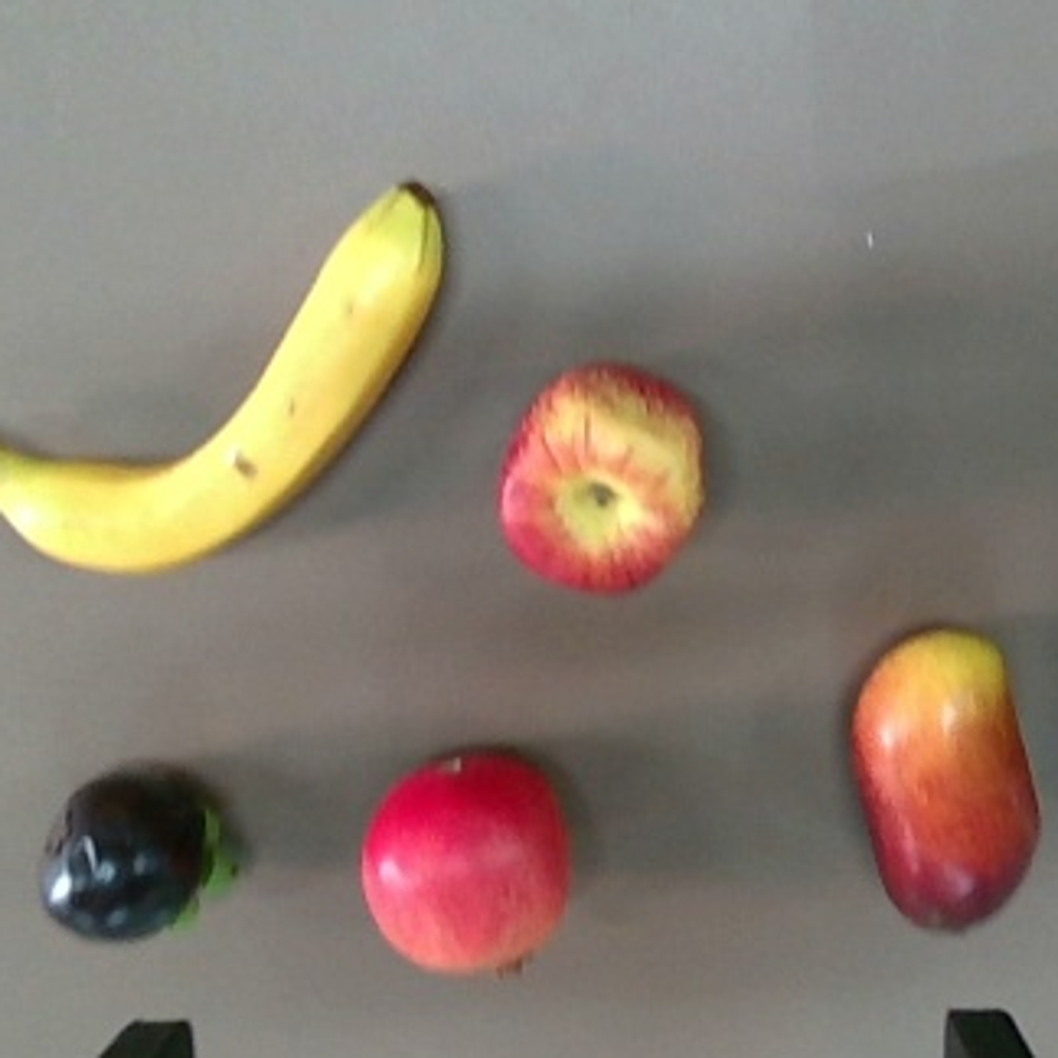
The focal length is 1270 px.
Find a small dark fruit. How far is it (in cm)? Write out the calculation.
Pixel: (132, 853)
Edges: (44, 857), (243, 857)
Span in the image = 243 - 44 = 199 px
True span ≈ 7.6 cm
Depth = focal length × true span / span in the image = 1270 × 7.6 / 199 = 48.5 cm
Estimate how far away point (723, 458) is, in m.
0.46
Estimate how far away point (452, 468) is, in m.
0.46
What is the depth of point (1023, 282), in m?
0.43
